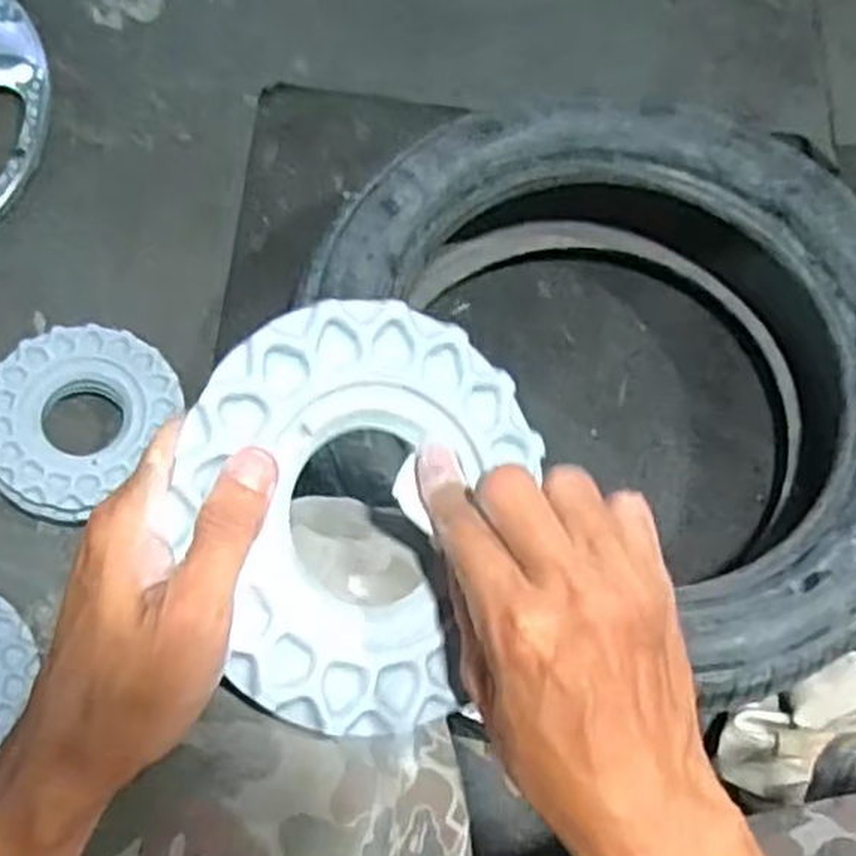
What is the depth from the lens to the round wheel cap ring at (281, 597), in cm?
36.9
